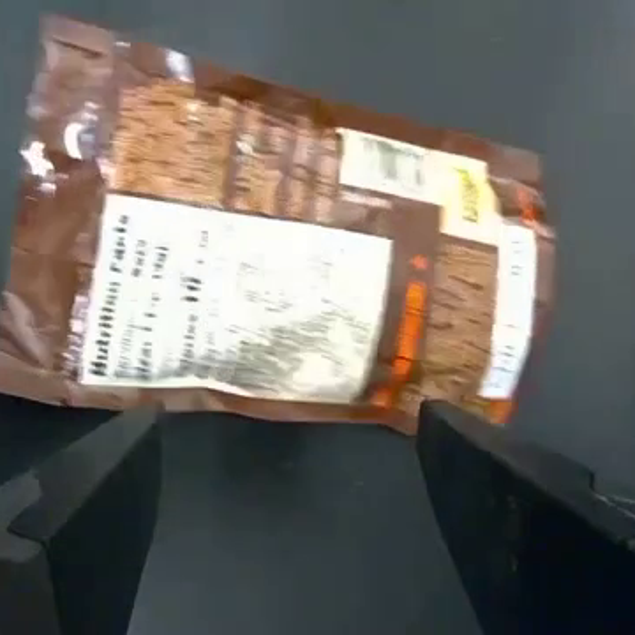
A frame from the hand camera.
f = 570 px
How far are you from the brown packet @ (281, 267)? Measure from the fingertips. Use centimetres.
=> 3.4 centimeters
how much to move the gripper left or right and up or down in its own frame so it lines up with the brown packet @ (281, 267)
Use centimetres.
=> left by 0.2 centimeters, up by 2.4 centimeters
